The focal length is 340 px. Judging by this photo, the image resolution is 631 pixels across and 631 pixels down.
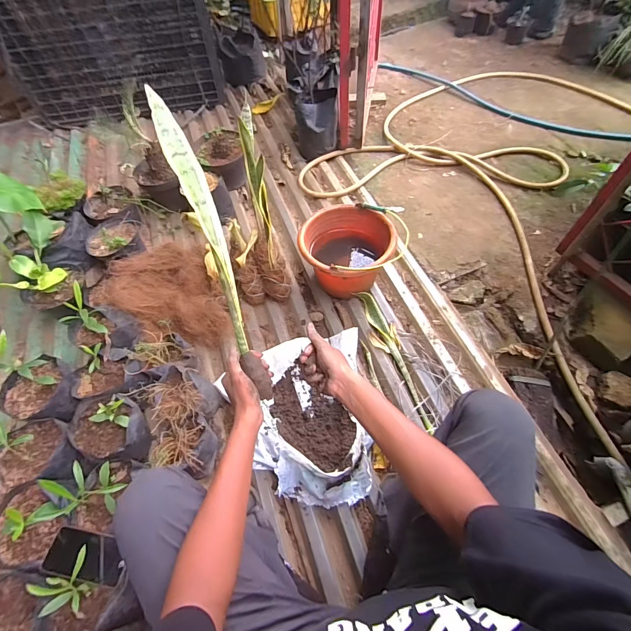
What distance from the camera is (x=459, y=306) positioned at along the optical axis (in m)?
1.084

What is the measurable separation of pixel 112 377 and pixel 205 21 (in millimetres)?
1630

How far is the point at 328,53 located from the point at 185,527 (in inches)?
74.85

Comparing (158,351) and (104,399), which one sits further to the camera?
(158,351)

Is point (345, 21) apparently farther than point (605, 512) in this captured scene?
Yes

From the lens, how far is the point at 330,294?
3.731 ft

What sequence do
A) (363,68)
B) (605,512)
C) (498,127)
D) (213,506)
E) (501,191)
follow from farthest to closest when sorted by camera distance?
(498,127) → (501,191) → (363,68) → (605,512) → (213,506)

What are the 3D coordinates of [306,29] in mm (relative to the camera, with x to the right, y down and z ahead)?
(-41, -1339, 1603)

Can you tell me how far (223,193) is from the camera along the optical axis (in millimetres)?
1254

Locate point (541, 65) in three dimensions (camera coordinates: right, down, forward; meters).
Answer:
(1.354, -1.496, 2.049)

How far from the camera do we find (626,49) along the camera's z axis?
5.755ft

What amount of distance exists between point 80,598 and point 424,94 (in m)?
2.281

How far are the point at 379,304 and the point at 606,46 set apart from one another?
6.971ft

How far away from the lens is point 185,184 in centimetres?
55.1

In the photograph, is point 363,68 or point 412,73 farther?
point 412,73

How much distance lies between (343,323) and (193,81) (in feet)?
4.922

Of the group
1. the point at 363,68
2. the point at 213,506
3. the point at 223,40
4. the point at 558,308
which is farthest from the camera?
the point at 223,40

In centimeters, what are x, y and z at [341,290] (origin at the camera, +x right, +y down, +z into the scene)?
(8.5, -8.2, 112.3)

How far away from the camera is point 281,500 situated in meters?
0.816

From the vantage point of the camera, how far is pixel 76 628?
610mm

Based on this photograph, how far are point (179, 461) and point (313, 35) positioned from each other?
1.859 metres

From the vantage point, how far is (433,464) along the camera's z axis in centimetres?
45.8

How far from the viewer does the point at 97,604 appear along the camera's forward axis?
2.082 ft
